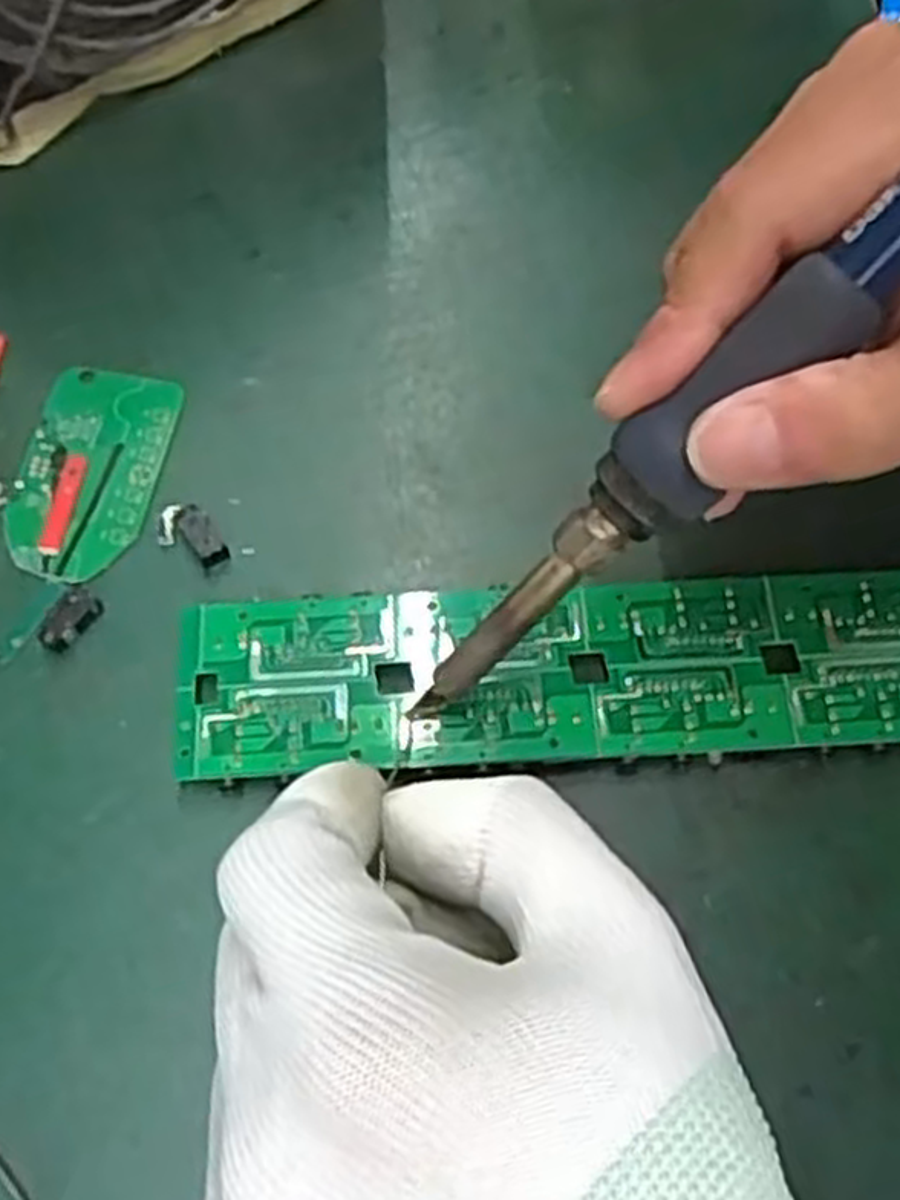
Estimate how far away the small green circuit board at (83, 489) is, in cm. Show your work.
Edge pixels: (122, 372), (55, 582)
Physical size ~ 5.5 cm
Size in pixels = sqrt((122 - 55)**2 + (582 - 372)**2) = 220 px
Focal length ~ 1170 px
Depth = focal length * physical size / size in pixels = 1170 * 5.5 / 220 = 29.2 cm
